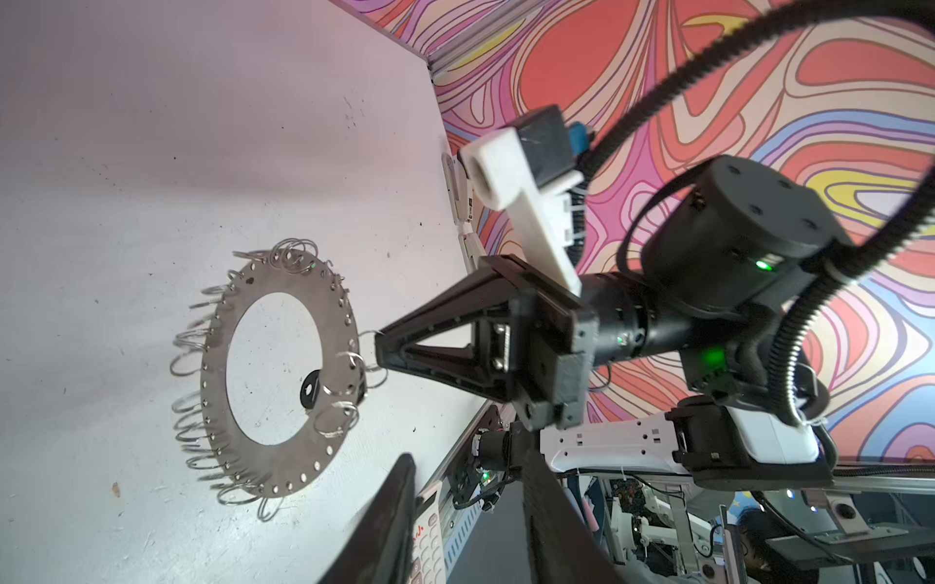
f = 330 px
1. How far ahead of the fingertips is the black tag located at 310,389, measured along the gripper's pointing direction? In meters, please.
0.215
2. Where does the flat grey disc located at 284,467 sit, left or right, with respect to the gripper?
left
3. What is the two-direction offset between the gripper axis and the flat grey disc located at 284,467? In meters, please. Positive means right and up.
(-0.184, -0.209)
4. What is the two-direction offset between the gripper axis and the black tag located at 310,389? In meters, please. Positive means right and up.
(-0.177, -0.171)
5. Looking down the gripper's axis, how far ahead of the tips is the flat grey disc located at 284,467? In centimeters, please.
15.2
